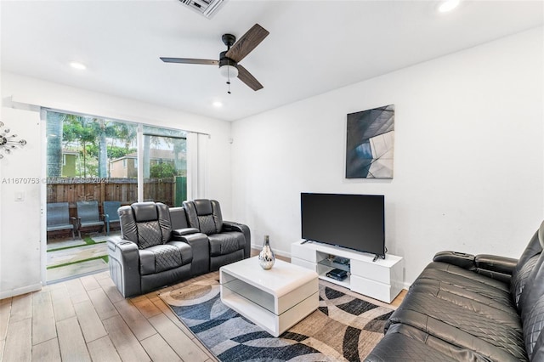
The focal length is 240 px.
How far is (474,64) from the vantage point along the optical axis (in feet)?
7.70

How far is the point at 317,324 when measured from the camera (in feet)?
7.08

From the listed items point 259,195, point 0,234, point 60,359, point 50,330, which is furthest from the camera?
point 259,195

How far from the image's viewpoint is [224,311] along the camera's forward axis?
237cm

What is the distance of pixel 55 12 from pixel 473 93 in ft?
12.2

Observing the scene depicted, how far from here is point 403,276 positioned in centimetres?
283

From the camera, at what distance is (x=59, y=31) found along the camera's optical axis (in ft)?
6.79

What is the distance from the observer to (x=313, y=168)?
370 cm

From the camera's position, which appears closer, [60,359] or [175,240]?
[60,359]

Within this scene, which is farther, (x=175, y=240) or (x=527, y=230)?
(x=175, y=240)

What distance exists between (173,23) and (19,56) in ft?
6.13

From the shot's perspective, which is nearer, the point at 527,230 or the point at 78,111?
the point at 527,230

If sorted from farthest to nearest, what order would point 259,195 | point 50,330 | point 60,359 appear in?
1. point 259,195
2. point 50,330
3. point 60,359

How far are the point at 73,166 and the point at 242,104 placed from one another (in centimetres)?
262

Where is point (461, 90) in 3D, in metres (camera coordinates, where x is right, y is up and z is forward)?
(1.93, 0.92, 2.42)

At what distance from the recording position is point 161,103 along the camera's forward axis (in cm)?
397

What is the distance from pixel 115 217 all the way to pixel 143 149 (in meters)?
1.17

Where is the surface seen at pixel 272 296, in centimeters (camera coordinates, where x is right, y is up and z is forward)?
(0, -117, 241)

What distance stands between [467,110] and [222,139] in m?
4.01

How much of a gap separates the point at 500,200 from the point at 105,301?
4.12m

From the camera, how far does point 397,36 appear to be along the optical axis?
2164 millimetres

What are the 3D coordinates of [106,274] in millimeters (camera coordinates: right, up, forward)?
(-2286, -1299, 3299)

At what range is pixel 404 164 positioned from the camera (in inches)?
110
